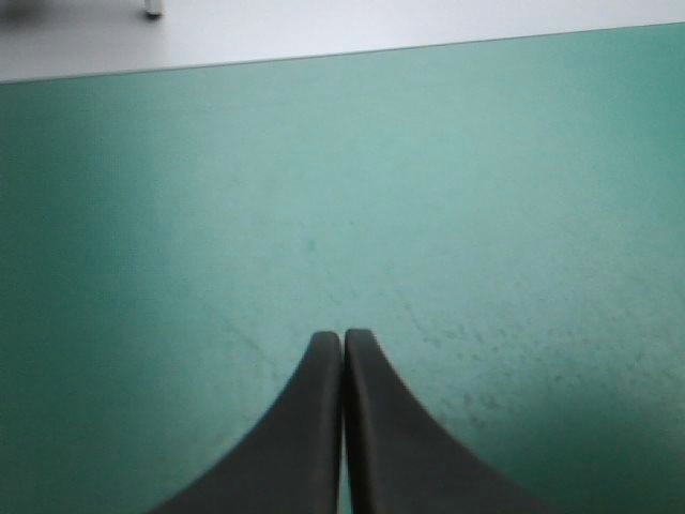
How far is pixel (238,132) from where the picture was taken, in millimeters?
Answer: about 399 millimeters
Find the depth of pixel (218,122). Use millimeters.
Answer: about 402 millimeters
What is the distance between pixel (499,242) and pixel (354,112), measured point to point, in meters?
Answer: about 0.153 meters
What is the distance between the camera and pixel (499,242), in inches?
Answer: about 14.7 inches
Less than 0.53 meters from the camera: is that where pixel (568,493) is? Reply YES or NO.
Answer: YES
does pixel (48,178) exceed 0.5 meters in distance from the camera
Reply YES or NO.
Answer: NO
